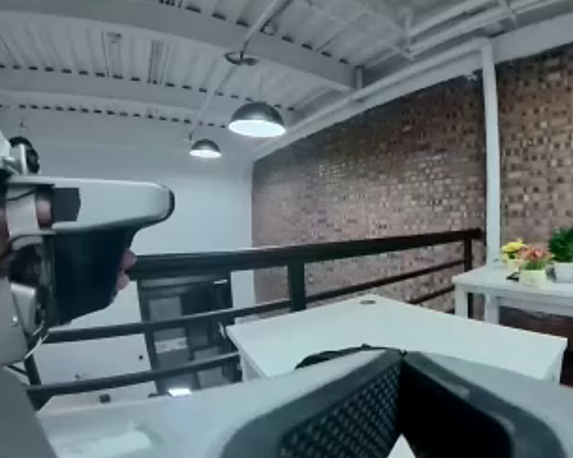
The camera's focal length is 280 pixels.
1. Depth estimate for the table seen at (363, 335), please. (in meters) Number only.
0.76
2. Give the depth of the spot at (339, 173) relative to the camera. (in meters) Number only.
3.64
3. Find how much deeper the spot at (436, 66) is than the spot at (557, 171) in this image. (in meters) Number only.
0.89
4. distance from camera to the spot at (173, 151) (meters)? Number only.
5.38
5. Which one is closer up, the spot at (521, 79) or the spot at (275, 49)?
spot at (521, 79)
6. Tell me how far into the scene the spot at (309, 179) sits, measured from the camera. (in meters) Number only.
4.35
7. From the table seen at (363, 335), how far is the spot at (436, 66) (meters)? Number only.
2.61
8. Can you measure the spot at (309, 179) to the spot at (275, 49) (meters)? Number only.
2.02
